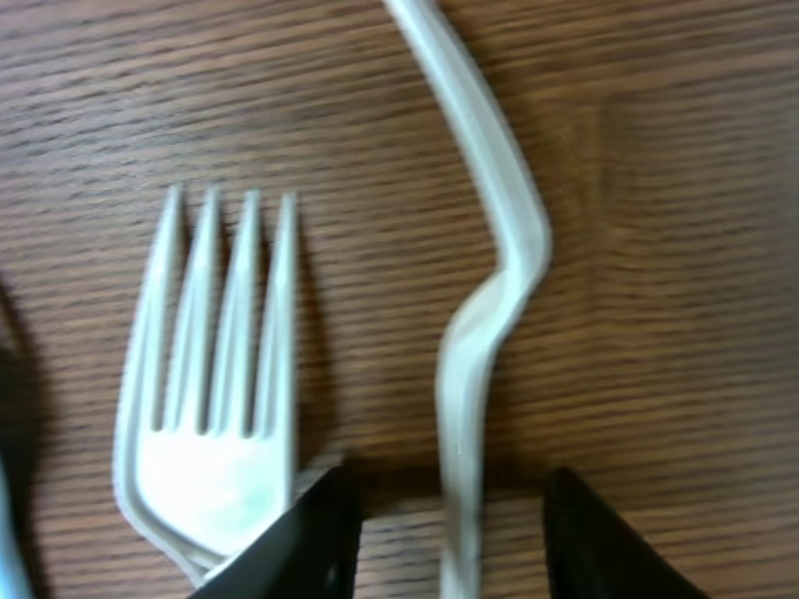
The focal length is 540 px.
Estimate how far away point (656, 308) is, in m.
0.09
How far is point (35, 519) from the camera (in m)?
0.10
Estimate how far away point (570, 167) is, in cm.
8.7
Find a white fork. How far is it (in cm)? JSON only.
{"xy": [207, 441], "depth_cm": 9.2}
